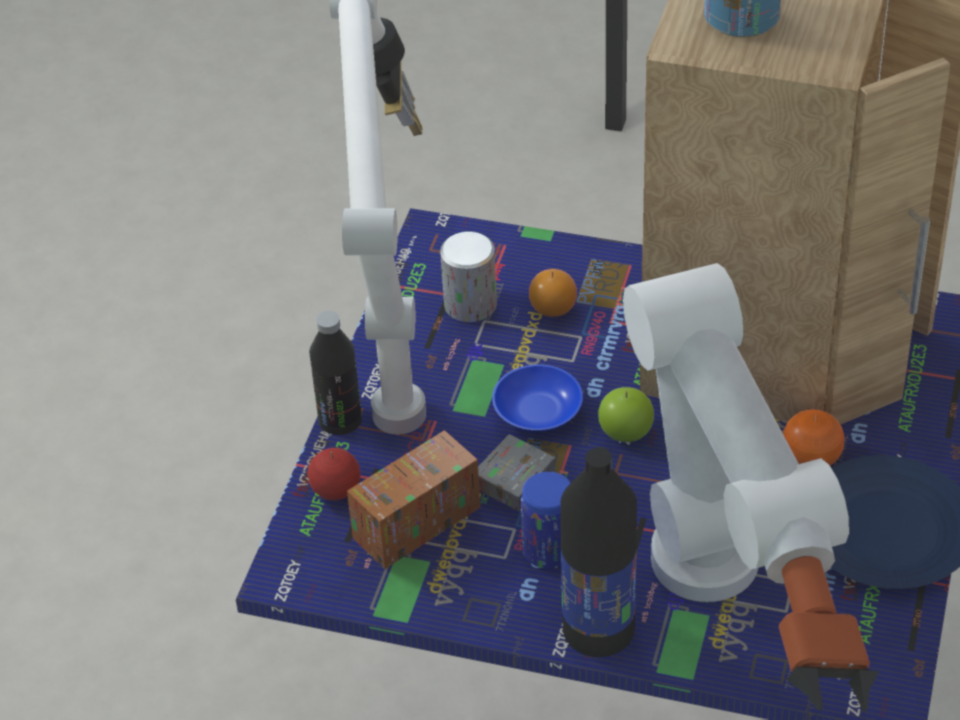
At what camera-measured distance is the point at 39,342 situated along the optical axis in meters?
4.24

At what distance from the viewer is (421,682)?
3640 millimetres

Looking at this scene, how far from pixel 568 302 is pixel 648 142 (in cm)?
43.8

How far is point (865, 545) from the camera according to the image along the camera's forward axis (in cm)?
274.1

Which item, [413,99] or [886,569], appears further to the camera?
[413,99]

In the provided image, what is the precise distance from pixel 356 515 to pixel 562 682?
99.9 centimetres

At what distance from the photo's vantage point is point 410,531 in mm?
2738

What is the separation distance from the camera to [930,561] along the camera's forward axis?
2.71 metres

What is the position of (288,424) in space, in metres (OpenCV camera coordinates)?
(-0.355, 0.120, 4.063)

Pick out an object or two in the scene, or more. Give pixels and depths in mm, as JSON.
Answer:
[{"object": "jar", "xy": [542, 519], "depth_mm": 2667}]

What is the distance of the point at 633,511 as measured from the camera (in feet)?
8.17

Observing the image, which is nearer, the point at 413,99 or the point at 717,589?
the point at 717,589

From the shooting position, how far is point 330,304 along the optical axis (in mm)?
4285

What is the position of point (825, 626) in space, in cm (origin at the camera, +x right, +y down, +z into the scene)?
(37.7, 29.1, 239.3)

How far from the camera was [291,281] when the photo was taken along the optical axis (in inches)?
170.67

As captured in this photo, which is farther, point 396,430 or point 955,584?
point 955,584

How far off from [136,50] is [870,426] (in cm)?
249.5

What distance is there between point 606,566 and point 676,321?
11.52 inches
